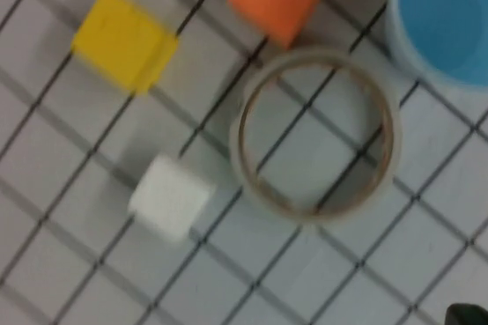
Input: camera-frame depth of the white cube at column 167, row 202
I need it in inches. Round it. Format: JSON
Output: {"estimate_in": 11}
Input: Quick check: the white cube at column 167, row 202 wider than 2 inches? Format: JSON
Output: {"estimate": false}
